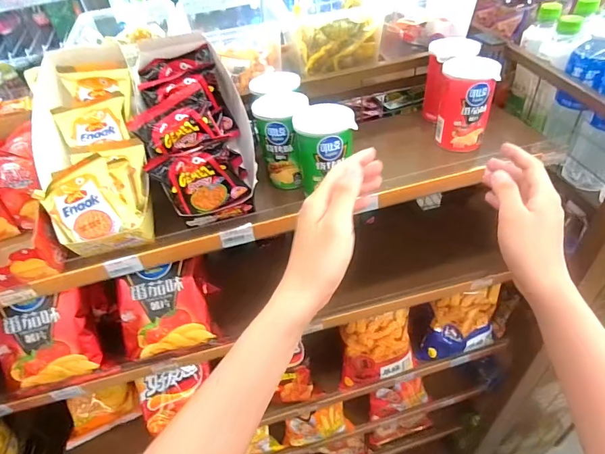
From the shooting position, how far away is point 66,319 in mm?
608

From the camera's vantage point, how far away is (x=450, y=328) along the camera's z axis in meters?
0.799

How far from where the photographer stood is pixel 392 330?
731 mm

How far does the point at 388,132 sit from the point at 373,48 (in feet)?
0.471

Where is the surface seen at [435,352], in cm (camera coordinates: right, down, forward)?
(27.7, 26.1, 82.9)

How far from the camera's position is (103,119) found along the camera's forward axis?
550mm

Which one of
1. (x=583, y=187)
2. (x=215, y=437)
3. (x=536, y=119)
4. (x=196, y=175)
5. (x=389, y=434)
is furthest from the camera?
(x=389, y=434)

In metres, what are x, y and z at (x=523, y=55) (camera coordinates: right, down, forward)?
(0.350, -0.271, 0.631)

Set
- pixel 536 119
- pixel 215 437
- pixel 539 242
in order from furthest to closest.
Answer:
pixel 536 119
pixel 539 242
pixel 215 437

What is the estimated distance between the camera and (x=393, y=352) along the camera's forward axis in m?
0.752

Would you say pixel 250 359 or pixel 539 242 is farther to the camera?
pixel 539 242

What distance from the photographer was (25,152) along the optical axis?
0.516m

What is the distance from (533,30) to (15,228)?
86.4cm

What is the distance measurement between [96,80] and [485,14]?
0.688 metres

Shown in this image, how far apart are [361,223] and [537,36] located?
45.8cm

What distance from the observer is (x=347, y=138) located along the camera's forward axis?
18.71 inches

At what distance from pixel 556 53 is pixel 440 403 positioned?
85.2 centimetres

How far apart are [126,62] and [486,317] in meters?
0.775

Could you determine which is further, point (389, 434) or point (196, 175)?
point (389, 434)

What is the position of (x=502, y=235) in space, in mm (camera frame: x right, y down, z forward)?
(199, 8, 396)

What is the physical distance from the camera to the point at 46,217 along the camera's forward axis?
1.575 feet

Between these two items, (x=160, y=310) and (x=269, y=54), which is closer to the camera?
(x=160, y=310)

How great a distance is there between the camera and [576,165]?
0.594m
